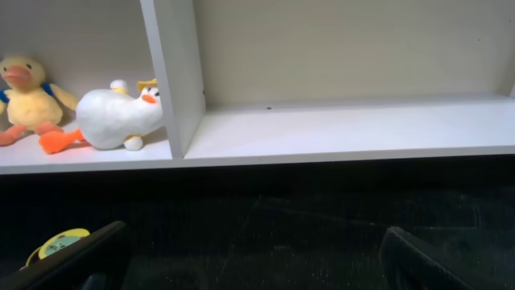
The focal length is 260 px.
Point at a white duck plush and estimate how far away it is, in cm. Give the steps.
Location: (117, 117)
Edges: (99, 89), (101, 149)
Size in the image = √((101 − 99)² + (149 − 89)²) = 60 px
Real size ≈ 7.5 cm
Depth = focal length × real size ÷ size in the image = 260 × 7.5 ÷ 60 = 32.5 cm
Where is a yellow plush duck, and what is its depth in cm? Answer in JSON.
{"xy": [35, 111], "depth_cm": 38.2}
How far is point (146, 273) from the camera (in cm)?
28.2
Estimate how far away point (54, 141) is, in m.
0.34
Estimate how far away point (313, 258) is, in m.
0.29
